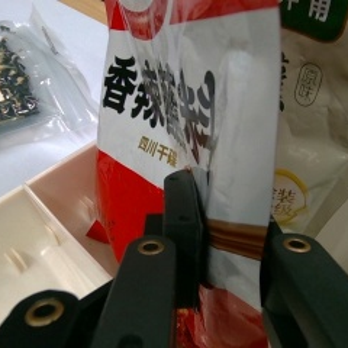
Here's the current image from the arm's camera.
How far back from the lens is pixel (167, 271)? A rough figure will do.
62 mm
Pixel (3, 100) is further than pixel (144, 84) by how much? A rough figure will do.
143 mm
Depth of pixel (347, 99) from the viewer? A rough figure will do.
108 mm
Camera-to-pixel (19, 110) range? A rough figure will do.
253 mm
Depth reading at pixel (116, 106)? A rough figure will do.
134 mm
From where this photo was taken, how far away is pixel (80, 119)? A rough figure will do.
272 mm
